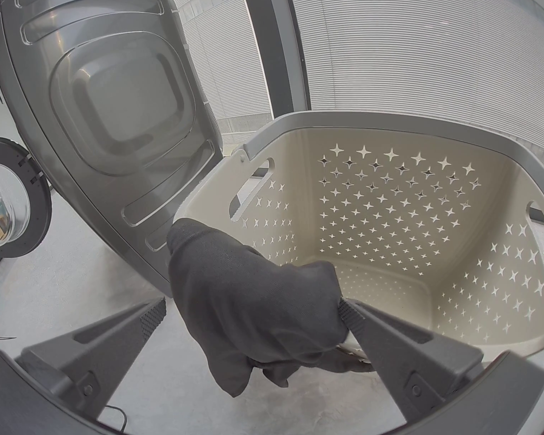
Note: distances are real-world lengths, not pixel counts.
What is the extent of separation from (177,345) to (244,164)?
17.48 inches

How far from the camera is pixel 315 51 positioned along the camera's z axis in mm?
433

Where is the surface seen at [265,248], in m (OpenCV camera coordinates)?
(-0.010, 0.048, 0.286)

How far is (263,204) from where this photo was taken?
0.257 metres

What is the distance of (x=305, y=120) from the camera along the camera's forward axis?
0.254 m

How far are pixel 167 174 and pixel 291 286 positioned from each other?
1.227ft

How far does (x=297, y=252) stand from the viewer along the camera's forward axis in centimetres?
41.7

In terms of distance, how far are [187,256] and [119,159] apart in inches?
11.68

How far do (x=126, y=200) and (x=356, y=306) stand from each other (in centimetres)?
37.4

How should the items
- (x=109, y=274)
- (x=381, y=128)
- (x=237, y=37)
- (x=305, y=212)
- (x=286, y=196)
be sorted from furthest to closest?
(x=109, y=274), (x=237, y=37), (x=305, y=212), (x=286, y=196), (x=381, y=128)

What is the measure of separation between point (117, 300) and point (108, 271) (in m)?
0.170

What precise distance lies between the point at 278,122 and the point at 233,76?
52.3 centimetres

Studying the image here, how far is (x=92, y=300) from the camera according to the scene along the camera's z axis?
17.96 inches

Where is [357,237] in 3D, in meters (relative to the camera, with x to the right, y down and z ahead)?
(0.180, 0.042, 0.376)

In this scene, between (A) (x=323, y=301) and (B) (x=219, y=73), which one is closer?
(A) (x=323, y=301)

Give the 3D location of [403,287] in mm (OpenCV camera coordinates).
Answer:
(298, 157, 362)

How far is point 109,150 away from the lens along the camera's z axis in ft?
0.754

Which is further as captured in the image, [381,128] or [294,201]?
[294,201]

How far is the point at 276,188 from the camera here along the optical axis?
0.928 feet

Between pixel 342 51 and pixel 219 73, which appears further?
pixel 219 73

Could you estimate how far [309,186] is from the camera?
33.0 cm

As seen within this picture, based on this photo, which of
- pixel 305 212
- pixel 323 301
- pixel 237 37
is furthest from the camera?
pixel 237 37

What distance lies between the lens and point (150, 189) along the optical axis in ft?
1.060
